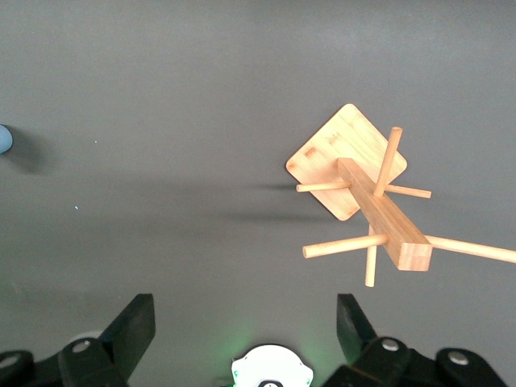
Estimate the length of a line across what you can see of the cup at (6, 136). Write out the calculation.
True size ≈ 4.5 cm
Edges: (6, 128), (6, 151)
Size in pixels = 151 - 128 = 23 px
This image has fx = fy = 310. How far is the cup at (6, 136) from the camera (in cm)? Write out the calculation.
Depth = focal length × true size / size in pixels = 310 × 4.5 / 23 = 60.7 cm
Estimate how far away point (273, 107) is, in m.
0.553
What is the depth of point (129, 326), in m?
0.124
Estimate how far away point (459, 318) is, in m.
0.649
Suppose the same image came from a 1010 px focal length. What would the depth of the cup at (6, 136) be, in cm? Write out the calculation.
Depth = focal length × true size / size in pixels = 1010 × 4.5 / 23 = 197.6 cm
